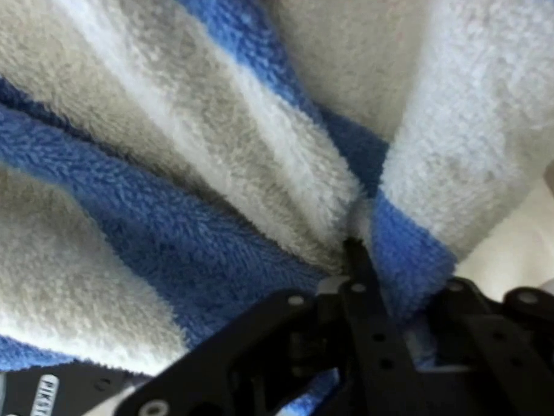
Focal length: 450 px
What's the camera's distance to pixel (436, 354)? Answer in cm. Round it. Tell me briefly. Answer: Estimated at 12 centimetres.
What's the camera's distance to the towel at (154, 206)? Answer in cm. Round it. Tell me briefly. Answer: Estimated at 15 centimetres.
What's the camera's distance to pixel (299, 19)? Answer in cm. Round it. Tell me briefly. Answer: Estimated at 15 centimetres.
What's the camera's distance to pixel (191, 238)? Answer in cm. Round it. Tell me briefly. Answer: Estimated at 15 centimetres.
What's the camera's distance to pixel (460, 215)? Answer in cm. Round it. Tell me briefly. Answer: Estimated at 12 centimetres.
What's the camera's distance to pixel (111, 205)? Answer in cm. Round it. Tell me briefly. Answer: Estimated at 15 centimetres.
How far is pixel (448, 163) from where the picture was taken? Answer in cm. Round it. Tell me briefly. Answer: That's 12 centimetres.
